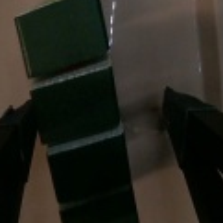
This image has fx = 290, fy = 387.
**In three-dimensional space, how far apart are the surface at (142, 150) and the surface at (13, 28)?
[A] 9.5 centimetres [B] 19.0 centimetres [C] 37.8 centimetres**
[A] 9.5 centimetres

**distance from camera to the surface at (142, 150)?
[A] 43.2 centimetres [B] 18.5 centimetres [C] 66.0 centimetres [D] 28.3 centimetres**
[B] 18.5 centimetres

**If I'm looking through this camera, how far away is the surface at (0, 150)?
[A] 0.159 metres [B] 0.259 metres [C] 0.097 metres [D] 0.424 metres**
[C] 0.097 metres

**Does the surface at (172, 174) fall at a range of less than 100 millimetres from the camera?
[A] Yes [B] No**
[B] No

